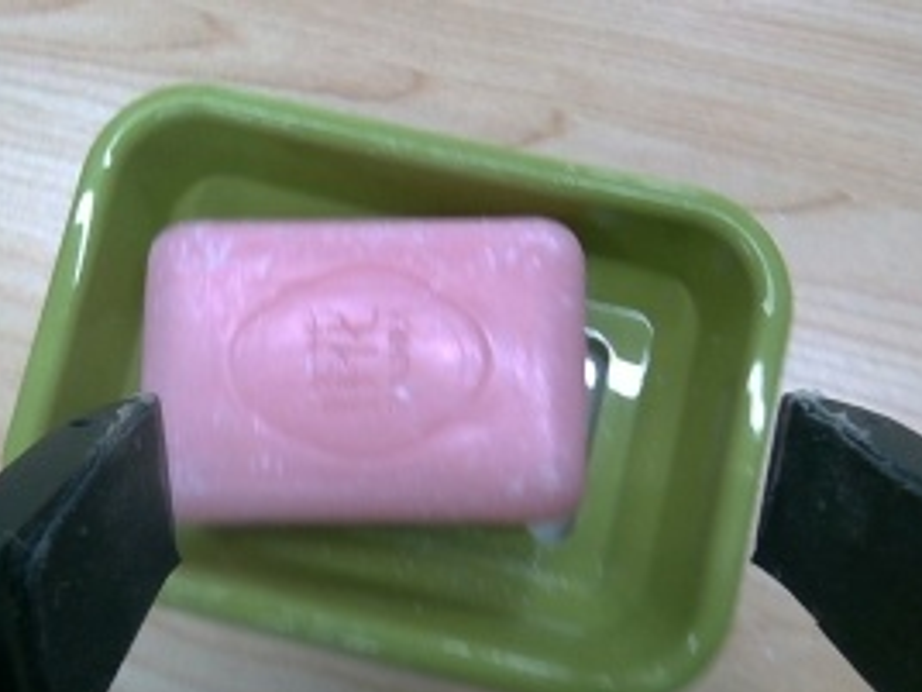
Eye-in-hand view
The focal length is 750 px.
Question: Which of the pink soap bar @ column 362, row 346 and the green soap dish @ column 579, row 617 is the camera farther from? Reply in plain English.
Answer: In terms of distance to the camera, between the pink soap bar @ column 362, row 346 and the green soap dish @ column 579, row 617 the larger belongs to the green soap dish.

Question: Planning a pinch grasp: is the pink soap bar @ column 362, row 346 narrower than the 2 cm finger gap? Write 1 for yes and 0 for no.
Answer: 0

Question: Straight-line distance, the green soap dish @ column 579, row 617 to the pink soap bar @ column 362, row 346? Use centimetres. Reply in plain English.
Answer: The pink soap bar @ column 362, row 346 lies at a distance from the green soap dish @ column 579, row 617 of about 7.3 cm.

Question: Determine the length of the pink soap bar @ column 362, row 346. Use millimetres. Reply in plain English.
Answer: The longest visible dimension of the pink soap bar @ column 362, row 346 is 71 mm.

